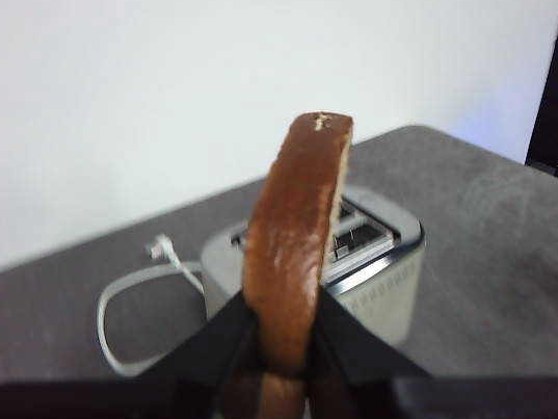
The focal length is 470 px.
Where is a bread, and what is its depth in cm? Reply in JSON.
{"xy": [296, 212], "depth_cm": 10.0}
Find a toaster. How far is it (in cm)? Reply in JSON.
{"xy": [374, 264], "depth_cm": 49.9}
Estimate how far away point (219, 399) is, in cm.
7.7
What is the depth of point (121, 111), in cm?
79.2
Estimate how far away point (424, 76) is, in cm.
124.2
